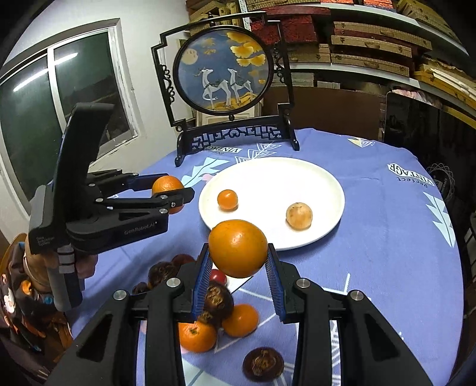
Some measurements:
Query: Along the camera's axes, how far is it from the white plate near [267, 185] to the smaller orange near [243, 319] in each of left/right, up/down and forward/back?
Result: Left: 53 mm, down: 153 mm, back: 219 mm
Query: Benchmarked against the smaller orange near [243, 319], is the smooth orange near [237, 243] farther or closer from the viewer's standpoint?
Result: Closer
Query: With the gripper fingers opening to 84 mm, is the smooth orange near [237, 243] too wide to fit between them? Return a boolean.
Result: False
Query: Image-space vertical direction needed to move the white plate near [267, 185] onto the smooth orange near [237, 243]: up or down?
Result: Down
Query: Is the pale peeled fruit near [298, 213] positioned nearer to the camera than the smooth orange near [237, 243], or farther away from it? Answer with closer or farther.
Result: Farther
